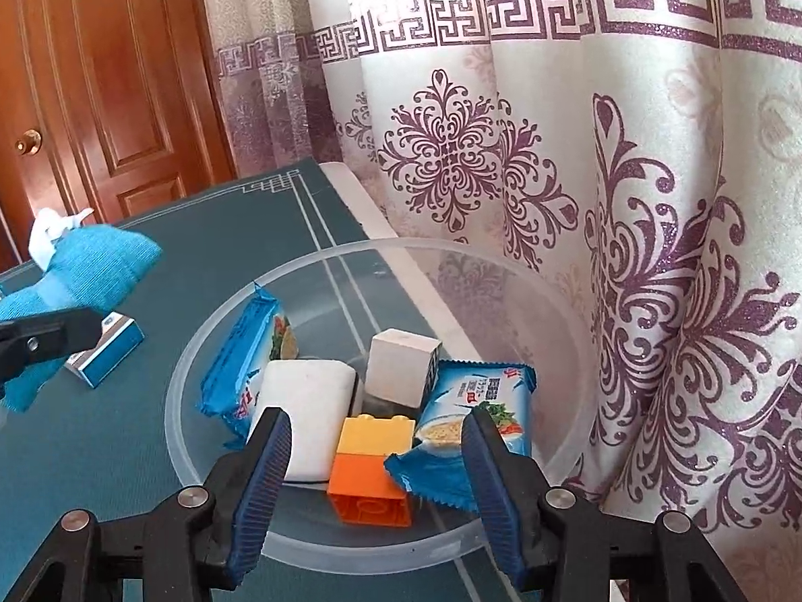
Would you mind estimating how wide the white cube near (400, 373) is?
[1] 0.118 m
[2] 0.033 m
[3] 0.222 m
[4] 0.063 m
2
